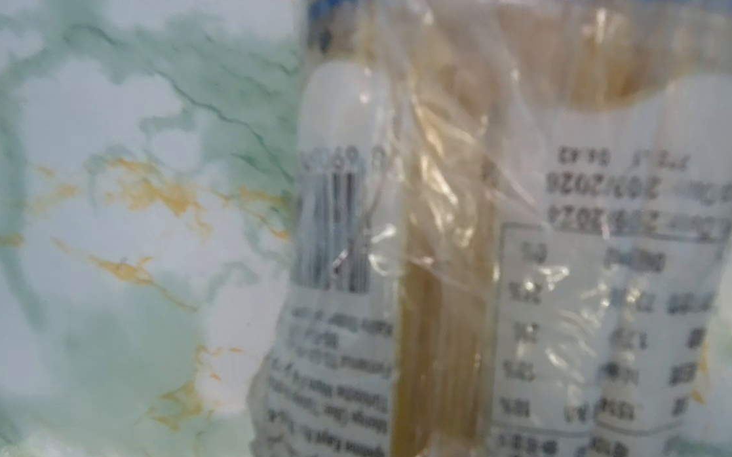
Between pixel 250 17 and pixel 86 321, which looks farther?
pixel 86 321

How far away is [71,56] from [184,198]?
0.041 m

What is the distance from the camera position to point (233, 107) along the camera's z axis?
11.0 cm

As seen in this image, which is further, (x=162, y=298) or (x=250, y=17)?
(x=162, y=298)

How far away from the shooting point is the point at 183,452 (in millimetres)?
131

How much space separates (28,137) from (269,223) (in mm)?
69

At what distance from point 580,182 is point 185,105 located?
91 millimetres

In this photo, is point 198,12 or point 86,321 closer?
point 198,12

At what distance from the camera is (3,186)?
0.142 meters

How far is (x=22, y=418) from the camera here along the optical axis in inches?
6.06

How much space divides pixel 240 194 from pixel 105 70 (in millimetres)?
42

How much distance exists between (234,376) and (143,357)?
0.093 ft

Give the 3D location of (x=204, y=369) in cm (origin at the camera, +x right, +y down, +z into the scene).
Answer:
(-4.1, 3.5, 12.4)

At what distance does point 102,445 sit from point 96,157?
78 mm

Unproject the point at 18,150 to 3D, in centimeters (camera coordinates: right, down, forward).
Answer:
(-8.6, -1.7, 13.8)

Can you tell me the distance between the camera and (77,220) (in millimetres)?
133

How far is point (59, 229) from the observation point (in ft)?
0.447

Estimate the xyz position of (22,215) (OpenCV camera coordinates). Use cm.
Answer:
(-8.8, -0.2, 14.0)

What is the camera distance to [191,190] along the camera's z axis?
11.8 centimetres

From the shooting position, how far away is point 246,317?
11.6 centimetres

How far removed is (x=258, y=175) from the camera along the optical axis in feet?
0.359
